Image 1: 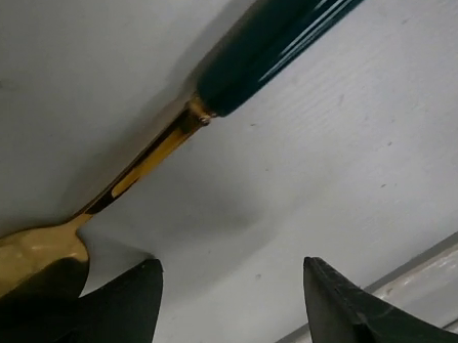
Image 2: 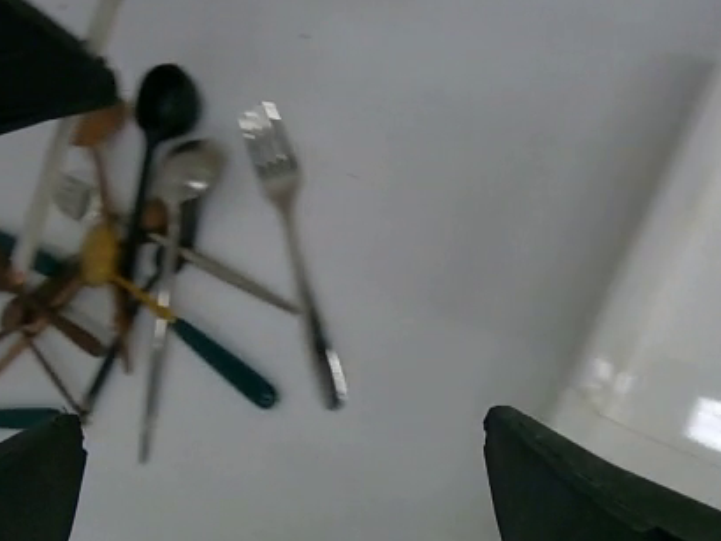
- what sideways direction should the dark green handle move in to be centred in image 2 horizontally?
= right
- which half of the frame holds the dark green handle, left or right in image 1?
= right
